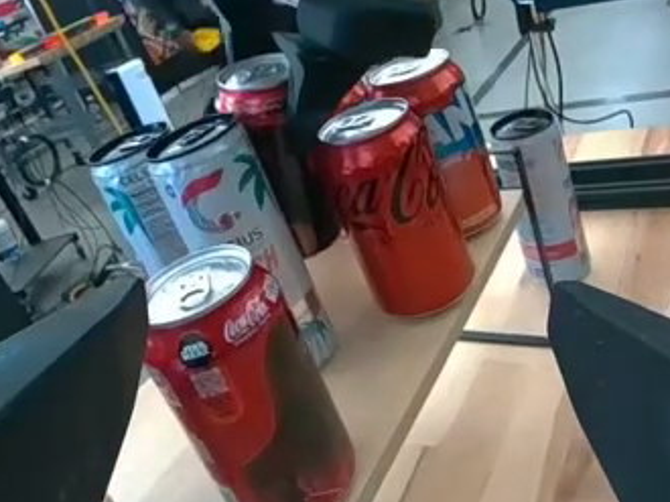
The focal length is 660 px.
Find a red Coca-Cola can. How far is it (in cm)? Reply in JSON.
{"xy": [380, 175], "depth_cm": 35.6}
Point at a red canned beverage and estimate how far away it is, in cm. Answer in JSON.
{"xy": [232, 370], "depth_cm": 25.5}
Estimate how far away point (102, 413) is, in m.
0.09
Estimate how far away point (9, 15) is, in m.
4.86
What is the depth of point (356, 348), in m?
0.40
